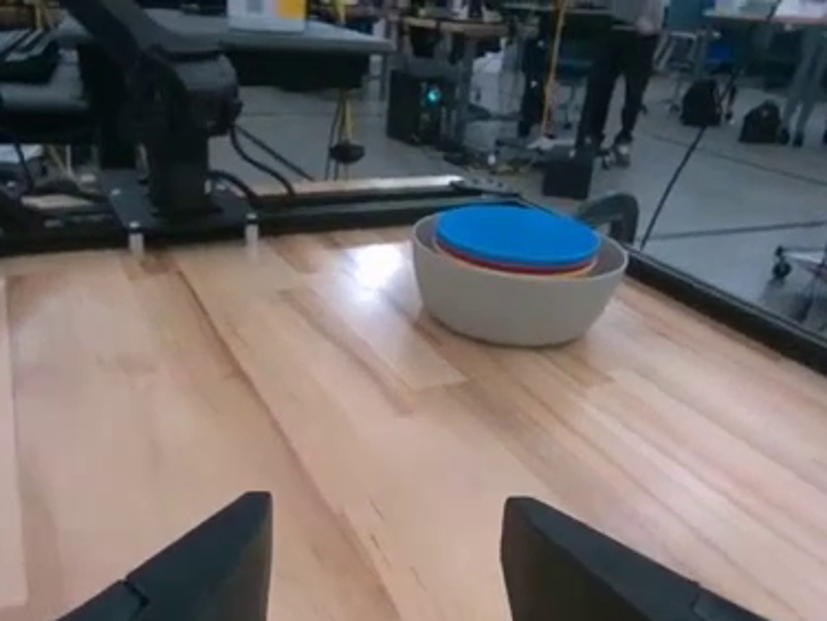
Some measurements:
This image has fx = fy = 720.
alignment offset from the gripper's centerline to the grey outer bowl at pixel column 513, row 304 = Right: 11 cm / down: 6 cm
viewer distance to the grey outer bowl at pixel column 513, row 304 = 49 cm
